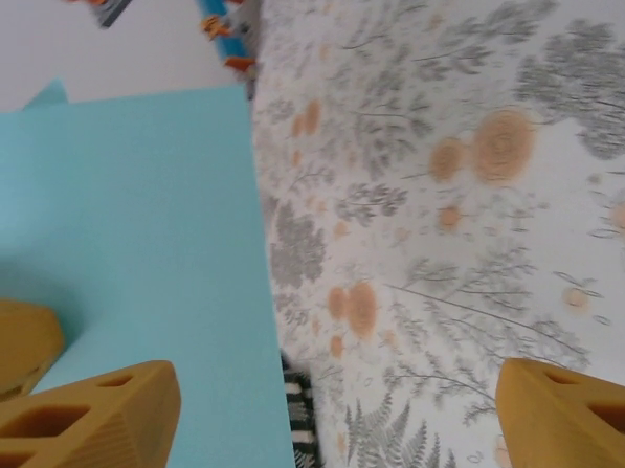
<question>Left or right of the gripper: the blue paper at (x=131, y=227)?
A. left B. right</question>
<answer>A. left</answer>
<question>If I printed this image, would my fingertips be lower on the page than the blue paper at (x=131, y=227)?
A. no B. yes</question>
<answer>B. yes</answer>
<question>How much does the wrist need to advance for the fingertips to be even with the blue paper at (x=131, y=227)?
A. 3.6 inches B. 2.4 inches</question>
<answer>B. 2.4 inches</answer>
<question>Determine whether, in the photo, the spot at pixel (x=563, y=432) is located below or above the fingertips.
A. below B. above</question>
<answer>A. below</answer>
